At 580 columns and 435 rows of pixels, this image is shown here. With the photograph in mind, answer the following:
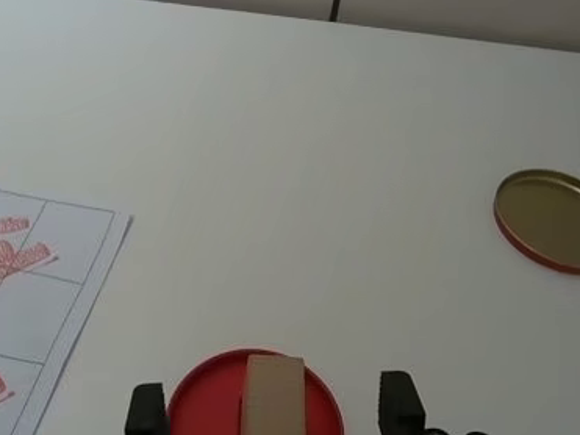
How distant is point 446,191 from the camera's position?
32.5 centimetres

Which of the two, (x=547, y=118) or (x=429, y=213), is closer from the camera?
(x=429, y=213)

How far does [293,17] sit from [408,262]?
0.642 ft

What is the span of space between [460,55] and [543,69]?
0.06 meters

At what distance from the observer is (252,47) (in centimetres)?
37.9

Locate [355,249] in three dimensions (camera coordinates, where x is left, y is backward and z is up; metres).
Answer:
(-0.030, -0.290, -0.015)

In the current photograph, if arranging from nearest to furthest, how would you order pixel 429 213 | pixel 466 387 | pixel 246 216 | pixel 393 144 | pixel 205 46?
pixel 466 387
pixel 246 216
pixel 429 213
pixel 393 144
pixel 205 46

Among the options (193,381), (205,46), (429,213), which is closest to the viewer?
(193,381)

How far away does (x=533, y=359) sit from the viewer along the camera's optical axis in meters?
0.27

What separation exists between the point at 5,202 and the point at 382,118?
206 millimetres

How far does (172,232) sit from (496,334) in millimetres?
150

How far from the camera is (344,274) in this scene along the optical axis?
0.917ft

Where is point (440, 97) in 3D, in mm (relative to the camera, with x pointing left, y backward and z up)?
(-89, -376, 71)

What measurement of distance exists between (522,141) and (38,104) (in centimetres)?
27.0

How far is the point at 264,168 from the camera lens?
31.6 cm

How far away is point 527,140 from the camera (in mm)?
364

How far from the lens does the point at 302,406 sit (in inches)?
7.53

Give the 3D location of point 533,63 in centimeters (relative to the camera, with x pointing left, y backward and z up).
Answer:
(-15.9, -41.4, 10.0)

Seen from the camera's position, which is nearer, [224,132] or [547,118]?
[224,132]

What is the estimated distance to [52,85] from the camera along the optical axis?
33.1cm

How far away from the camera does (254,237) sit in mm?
286

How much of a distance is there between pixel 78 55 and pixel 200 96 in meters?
0.08
